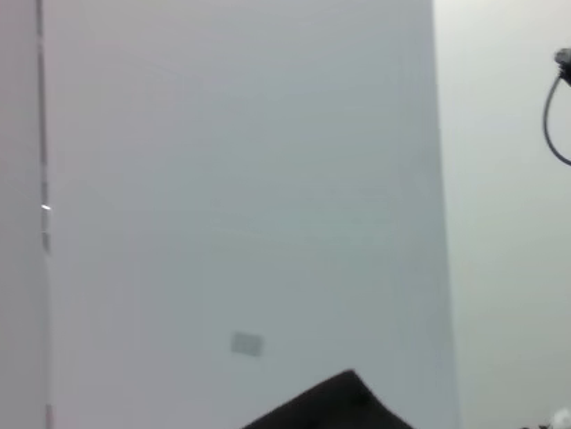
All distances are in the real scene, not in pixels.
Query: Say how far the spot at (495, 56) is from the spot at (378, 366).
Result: approximately 1299 millimeters
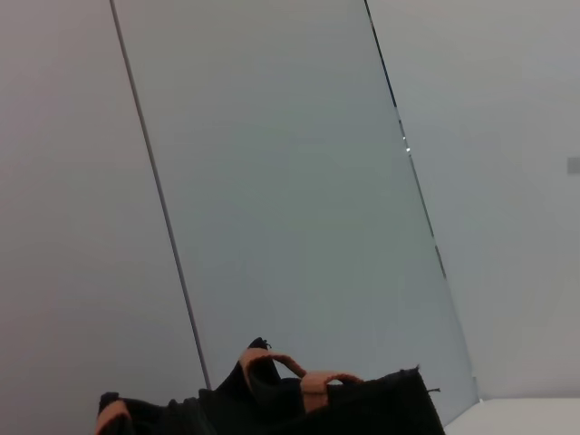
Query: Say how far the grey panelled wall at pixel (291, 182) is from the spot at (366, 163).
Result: approximately 144 millimeters
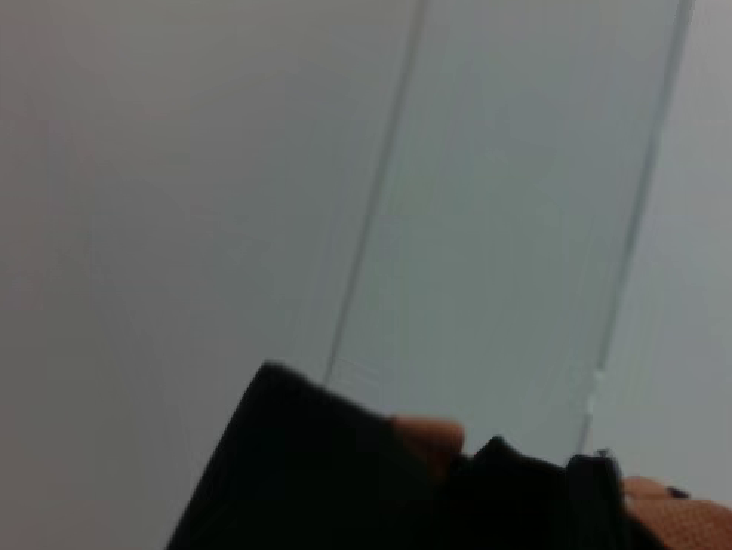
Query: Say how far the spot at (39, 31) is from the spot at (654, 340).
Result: approximately 679 millimeters
